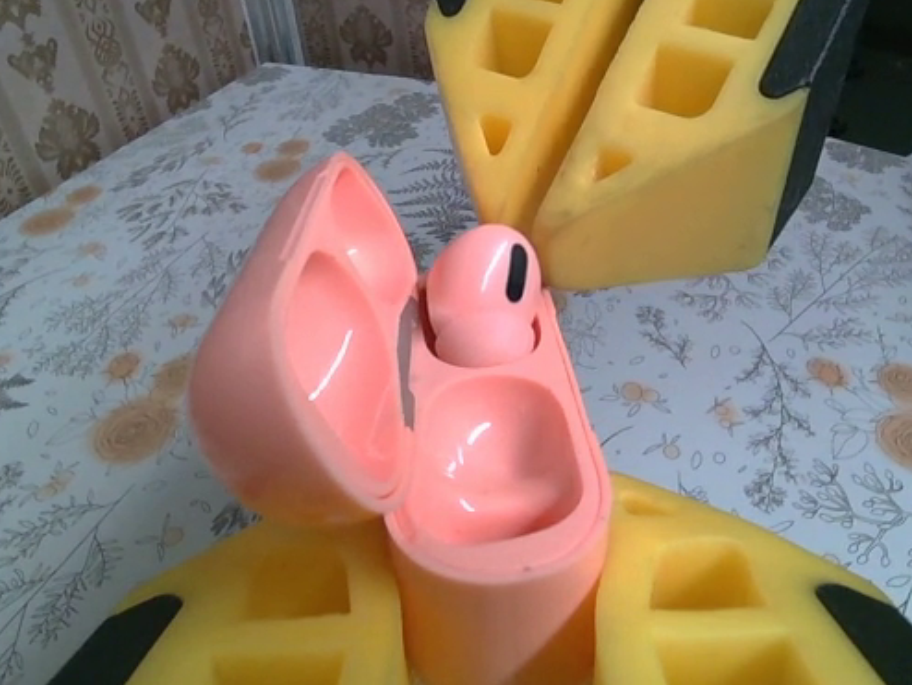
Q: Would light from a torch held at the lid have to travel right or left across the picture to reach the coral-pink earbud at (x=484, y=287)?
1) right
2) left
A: 1) right
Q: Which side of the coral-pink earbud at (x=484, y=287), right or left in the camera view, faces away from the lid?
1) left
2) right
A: 2) right
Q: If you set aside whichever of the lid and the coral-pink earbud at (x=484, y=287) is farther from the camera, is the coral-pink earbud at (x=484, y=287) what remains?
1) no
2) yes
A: 1) no
